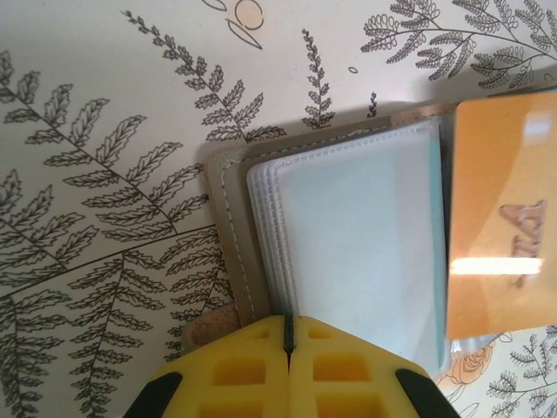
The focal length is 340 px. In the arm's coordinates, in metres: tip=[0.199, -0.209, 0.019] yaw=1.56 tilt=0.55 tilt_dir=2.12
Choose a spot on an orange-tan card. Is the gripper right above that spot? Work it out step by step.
Orange-tan card: pixel (503, 212)
Where the gripper would land: (275, 321)
Offset right in the picture ~ 0.076 m
Offset up in the picture ~ 0.029 m
Picture right, in the arm's axes = (cos(yaw), sin(yaw)) = (cos(1.56), sin(1.56)) = (0.011, 1.000)
Picture up, in the arm's axes = (-sin(yaw), cos(yaw)) = (-1.000, 0.011)
Move = offset right * picture right + offset up * picture up = 0.076 * (0.011, 1.000) + 0.029 * (-1.000, 0.011) = (-0.028, 0.076) m
New position = tip + move = (0.199, -0.209) + (-0.028, 0.076) = (0.171, -0.133) m
Length of the move = sqrt((-0.028)**2 + 0.076**2) = 0.081 m
Lined up (within 0.02 m)? 0.081 >= 0.02, so no
